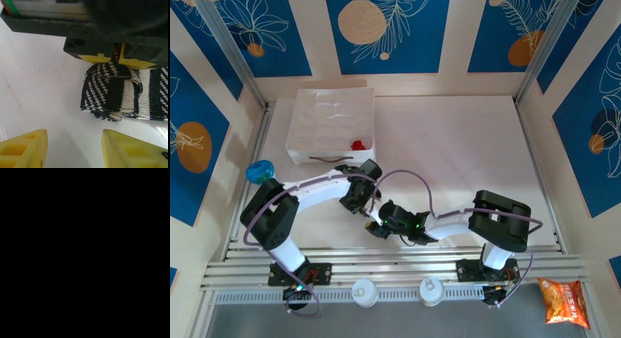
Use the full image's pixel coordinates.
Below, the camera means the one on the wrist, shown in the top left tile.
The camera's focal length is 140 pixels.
1. The striped sock at (120, 93) relative to the end effector axis, up/down, as seen from the wrist camera? [meters] Positive means down.
-0.020
2. How far off is the striped sock at (120, 93) from whoever took this picture? [meters]
0.105
3. How far left/right must the TCP travel to sit in line with the striped sock at (120, 93)? [meters] Positive means right.
0.034
